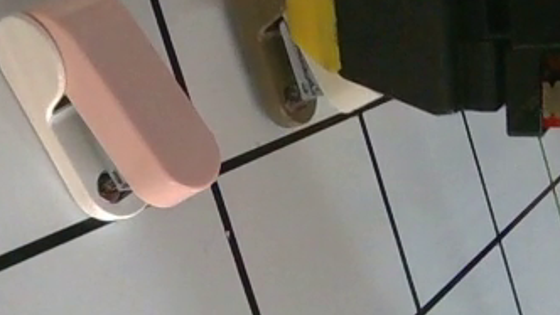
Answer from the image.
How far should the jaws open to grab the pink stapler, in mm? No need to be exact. 41
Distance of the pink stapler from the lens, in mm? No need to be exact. 168
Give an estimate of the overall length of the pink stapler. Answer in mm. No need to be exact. 60
